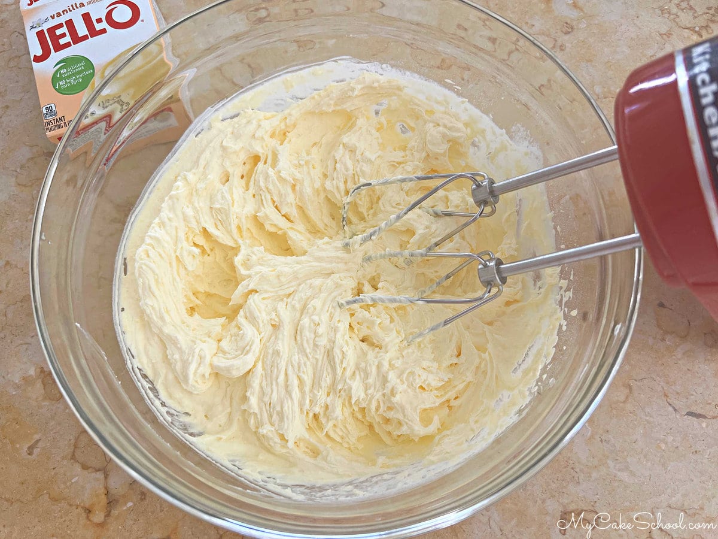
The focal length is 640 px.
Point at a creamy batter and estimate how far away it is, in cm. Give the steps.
Position in the image: (297, 269)
Edges: (121, 319), (551, 247)
Size in the image = √((551 - 121)² + (319 - 247)²) = 436 px
True size ≈ 21.1 cm
Depth = focal length × true size / size in the image = 640 × 21.1 / 436 = 31.0 cm
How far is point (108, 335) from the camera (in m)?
0.307
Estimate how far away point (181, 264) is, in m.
0.315
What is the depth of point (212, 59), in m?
0.331
